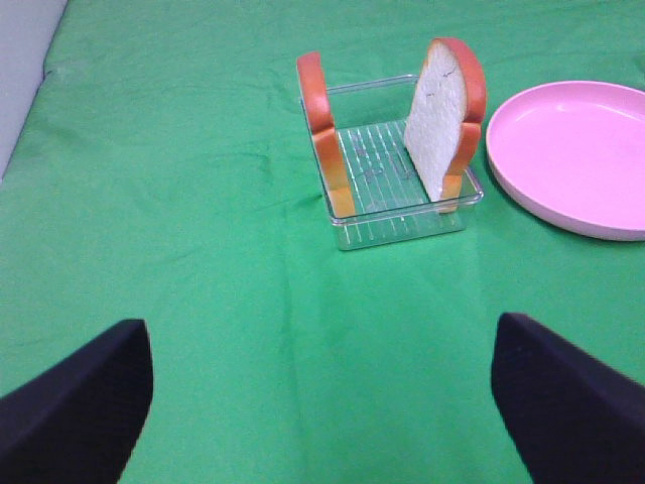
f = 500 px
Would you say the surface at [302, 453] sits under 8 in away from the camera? No.
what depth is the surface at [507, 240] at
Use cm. 44.7
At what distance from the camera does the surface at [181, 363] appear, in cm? 39.0
